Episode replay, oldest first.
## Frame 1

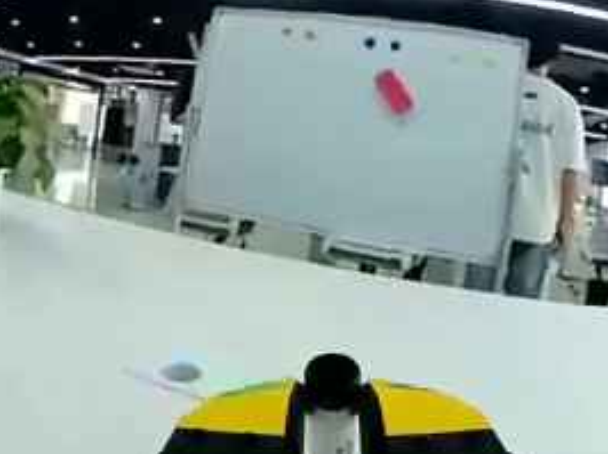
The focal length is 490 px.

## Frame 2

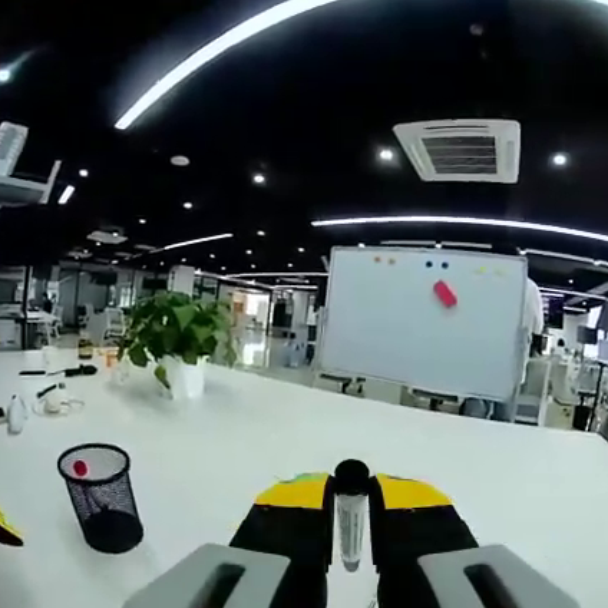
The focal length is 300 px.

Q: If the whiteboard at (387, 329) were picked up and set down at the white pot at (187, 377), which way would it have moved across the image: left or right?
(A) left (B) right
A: (A)
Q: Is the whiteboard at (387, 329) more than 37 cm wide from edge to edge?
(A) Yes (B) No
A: (A)
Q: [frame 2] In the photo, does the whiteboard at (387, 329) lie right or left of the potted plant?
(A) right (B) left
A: (A)
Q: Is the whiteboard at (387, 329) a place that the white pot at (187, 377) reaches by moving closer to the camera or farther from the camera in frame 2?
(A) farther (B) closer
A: (A)
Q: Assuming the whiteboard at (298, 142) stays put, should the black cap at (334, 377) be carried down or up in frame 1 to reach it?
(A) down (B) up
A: (B)
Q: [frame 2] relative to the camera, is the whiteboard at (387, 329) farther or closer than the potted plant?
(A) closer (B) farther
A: (B)
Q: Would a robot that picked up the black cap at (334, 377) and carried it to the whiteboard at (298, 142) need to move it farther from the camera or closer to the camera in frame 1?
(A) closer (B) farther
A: (B)
